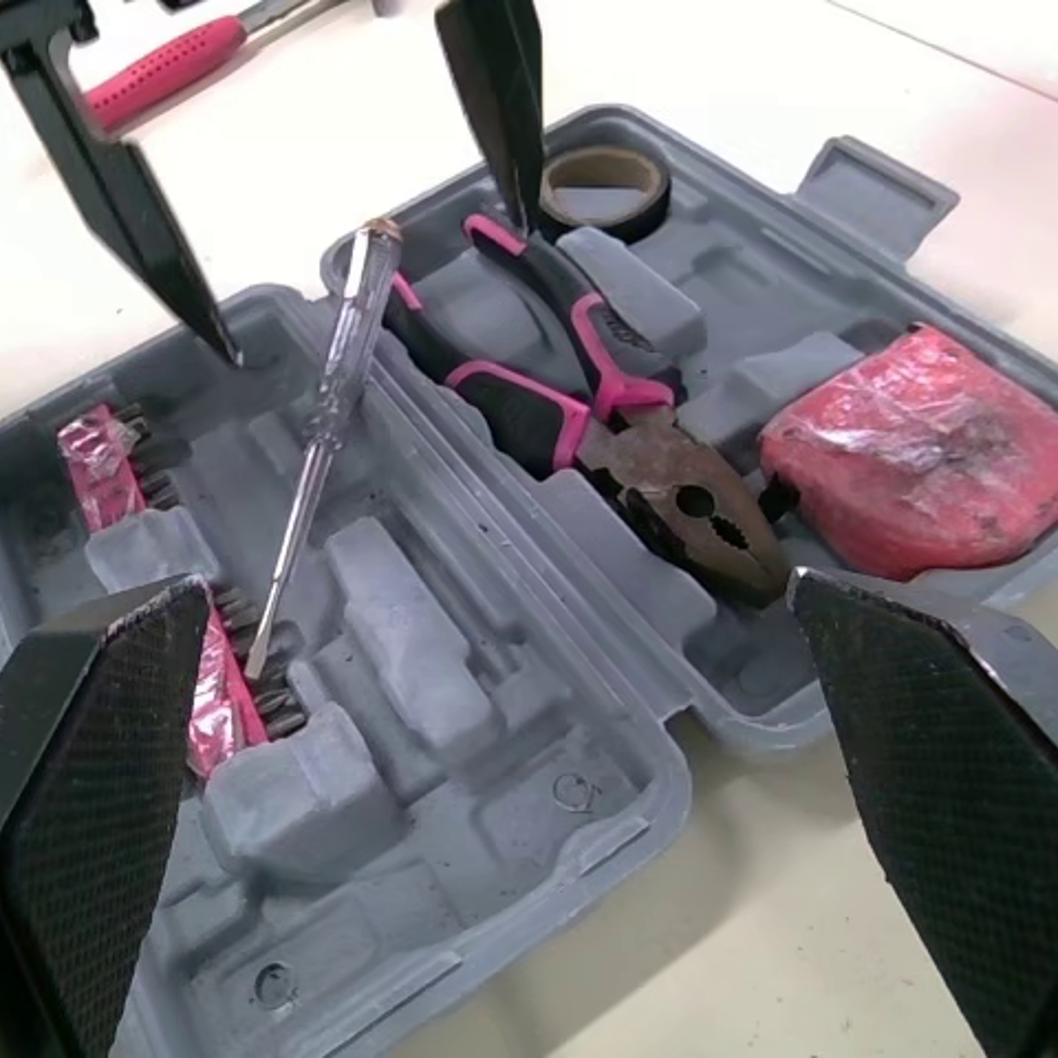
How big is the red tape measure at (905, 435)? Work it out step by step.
True size ≈ 5.7 cm
Edge pixels: (846, 369), (1015, 558)
Apparent size = √((1015 − 846)² + (558 − 369)²) = 254 px
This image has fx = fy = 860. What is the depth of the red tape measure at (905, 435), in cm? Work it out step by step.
Depth = focal length × true size / apparent size = 860 × 5.7 / 254 = 19.3 cm
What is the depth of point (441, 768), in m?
0.179
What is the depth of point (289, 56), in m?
0.377
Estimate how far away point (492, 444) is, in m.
0.218
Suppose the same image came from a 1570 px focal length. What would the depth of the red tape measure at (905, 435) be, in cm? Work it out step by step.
Depth = focal length × true size / apparent size = 1570 × 5.7 / 254 = 35.2 cm
